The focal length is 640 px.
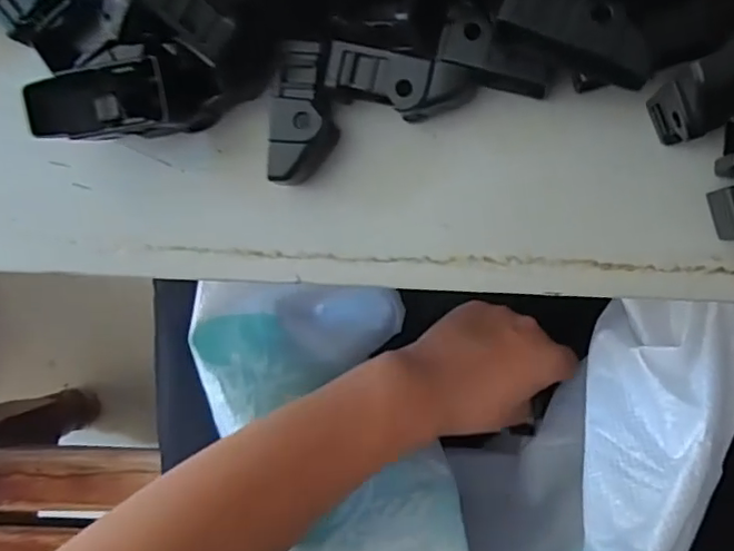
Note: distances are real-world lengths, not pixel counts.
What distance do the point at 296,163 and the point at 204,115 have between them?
4.0 centimetres

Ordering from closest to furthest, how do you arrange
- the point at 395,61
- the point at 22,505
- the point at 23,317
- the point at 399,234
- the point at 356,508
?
the point at 395,61 → the point at 399,234 → the point at 356,508 → the point at 22,505 → the point at 23,317

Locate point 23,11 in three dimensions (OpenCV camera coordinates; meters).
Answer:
(-0.120, -0.094, 0.240)

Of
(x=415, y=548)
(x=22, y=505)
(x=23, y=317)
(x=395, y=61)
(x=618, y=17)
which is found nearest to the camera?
(x=618, y=17)

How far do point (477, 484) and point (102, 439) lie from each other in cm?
61.1

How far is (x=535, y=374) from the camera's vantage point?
380 millimetres

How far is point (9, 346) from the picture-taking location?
0.909m

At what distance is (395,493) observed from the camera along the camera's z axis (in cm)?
36.5

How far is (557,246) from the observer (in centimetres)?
22.1

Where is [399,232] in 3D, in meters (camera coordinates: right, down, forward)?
(0.013, -0.016, 0.234)

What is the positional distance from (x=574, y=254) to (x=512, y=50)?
0.240 feet

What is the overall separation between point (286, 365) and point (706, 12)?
273mm

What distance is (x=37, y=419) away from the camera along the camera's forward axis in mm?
764

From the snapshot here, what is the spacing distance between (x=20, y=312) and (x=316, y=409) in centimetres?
70.0

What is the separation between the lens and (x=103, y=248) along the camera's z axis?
0.258 m

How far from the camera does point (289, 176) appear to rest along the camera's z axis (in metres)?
0.221

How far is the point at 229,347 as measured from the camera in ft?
1.188

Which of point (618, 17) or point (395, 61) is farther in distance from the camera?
point (395, 61)

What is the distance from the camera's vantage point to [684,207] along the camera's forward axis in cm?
21.0

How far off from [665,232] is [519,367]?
178 millimetres

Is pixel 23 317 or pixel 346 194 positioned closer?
pixel 346 194

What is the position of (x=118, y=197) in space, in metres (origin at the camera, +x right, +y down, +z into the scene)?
(-0.093, -0.030, 0.256)

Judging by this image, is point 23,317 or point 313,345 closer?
point 313,345
